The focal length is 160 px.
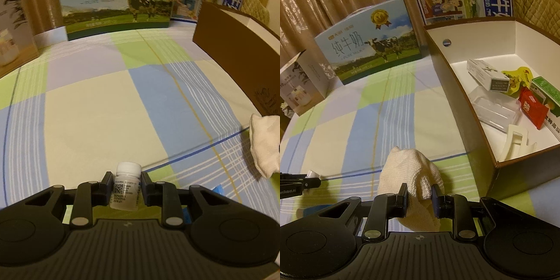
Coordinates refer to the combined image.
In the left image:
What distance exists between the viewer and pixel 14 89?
8.71 inches

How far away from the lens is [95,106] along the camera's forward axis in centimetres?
21.8

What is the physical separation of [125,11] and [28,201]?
0.399 m

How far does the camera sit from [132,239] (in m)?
0.051

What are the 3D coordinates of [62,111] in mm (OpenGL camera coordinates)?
(-110, 41, -209)

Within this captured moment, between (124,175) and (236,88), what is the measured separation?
28.4 centimetres

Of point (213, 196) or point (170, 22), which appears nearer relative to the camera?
point (213, 196)

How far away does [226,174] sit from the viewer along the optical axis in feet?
0.622

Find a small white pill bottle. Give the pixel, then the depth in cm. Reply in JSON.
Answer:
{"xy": [125, 189], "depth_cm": 13.3}

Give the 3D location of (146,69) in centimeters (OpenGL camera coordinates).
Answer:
(1.3, 12.3, -26.4)

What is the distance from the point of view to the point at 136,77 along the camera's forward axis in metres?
0.252

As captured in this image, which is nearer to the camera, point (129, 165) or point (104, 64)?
point (129, 165)

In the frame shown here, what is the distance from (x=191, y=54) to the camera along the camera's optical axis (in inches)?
12.00

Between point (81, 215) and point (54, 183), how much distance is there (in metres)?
0.126

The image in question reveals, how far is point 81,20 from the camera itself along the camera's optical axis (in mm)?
267

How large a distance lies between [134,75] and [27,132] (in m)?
0.192

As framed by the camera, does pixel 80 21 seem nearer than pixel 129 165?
No

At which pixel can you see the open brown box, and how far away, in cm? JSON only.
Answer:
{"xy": [250, 71], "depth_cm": 23.2}

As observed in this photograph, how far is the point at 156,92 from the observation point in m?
0.241
